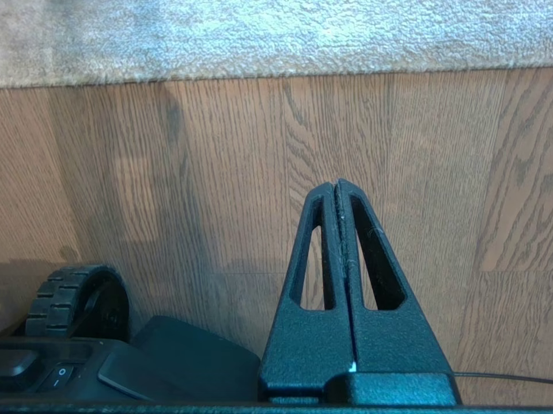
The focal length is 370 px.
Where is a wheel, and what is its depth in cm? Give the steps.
Position in the image: (82, 295)
Opposite edges: (34, 299), (127, 303)
Apparent span = sqrt((127 - 34)**2 + (303 - 299)**2) = 93 px
Actual span ~ 11.8 cm
Distance from the camera = focal length * actual span / apparent span = 370 * 11.8 / 93 = 46.9 cm
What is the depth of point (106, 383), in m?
0.336
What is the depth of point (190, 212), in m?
0.503
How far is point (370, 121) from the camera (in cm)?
43.8
